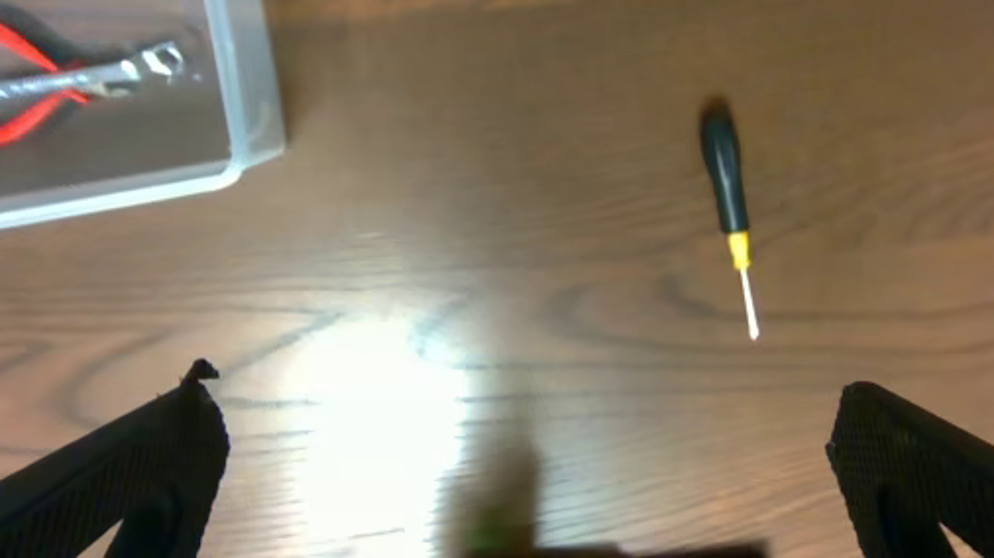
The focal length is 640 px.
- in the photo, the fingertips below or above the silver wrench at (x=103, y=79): below
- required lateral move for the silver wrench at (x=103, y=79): left
